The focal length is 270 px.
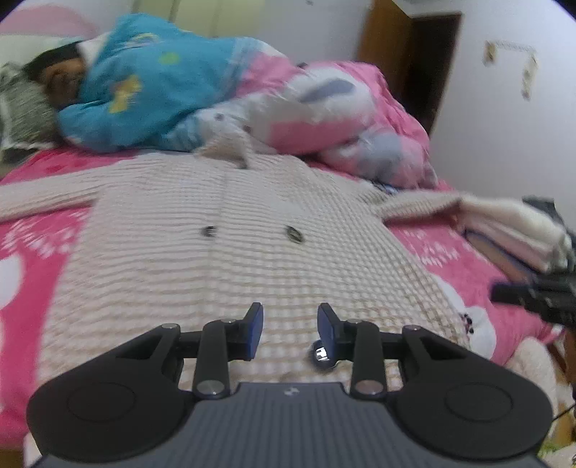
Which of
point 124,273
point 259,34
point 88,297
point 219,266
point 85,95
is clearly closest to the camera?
point 88,297

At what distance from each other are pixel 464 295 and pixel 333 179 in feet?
1.16

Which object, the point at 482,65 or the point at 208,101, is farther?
the point at 482,65

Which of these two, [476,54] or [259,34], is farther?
[259,34]

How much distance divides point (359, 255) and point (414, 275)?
0.269 ft

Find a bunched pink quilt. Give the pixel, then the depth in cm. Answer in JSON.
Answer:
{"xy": [342, 119], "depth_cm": 62.7}

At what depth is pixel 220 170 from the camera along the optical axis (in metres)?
0.53

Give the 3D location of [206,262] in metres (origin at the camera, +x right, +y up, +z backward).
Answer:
(-0.087, -0.016, -0.279)

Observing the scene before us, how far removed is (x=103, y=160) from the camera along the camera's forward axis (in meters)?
0.49

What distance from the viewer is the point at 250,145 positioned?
0.58 meters

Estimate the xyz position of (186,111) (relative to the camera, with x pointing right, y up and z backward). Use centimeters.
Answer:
(-24.2, 32.6, -54.9)

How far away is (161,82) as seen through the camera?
477 mm

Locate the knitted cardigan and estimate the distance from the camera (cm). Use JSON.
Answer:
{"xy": [230, 259], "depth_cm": 29.3}

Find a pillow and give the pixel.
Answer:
(22, 112)

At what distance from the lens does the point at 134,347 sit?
0.07 m

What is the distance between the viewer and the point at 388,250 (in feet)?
1.24

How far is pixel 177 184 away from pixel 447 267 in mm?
494

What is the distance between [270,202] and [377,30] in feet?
8.97

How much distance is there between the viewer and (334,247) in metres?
0.37

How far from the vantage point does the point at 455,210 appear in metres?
0.58
